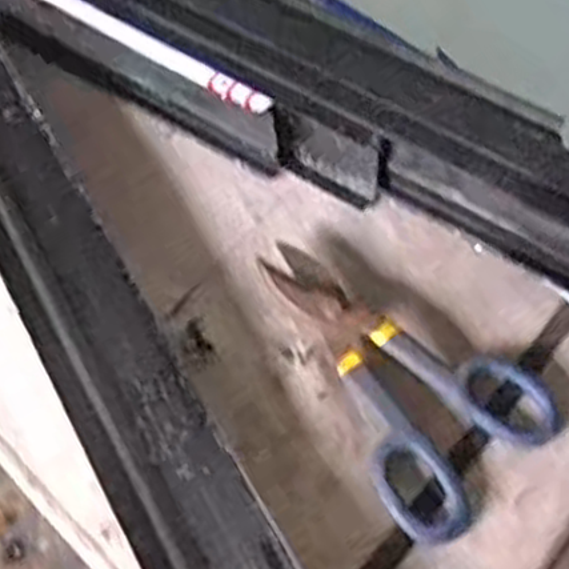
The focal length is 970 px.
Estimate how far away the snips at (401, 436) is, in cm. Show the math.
Edge pixels: (259, 260), (559, 432)
Actual size ≈ 20.4 cm
Size in the image = √((559 − 259)² + (432 − 260)²) = 346 px
Depth = focal length × actual size ÷ size in the image = 970 × 20.4 ÷ 346 = 57.2 cm
